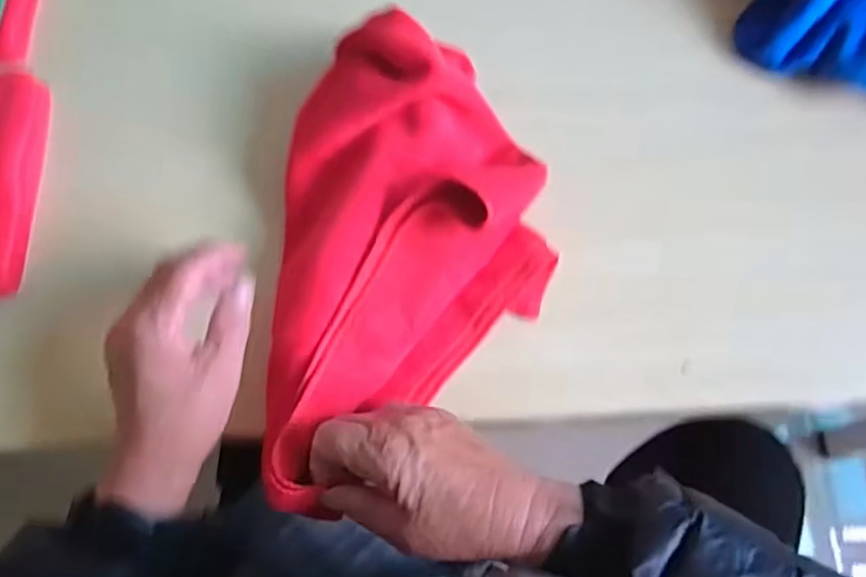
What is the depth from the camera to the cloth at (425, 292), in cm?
40.0
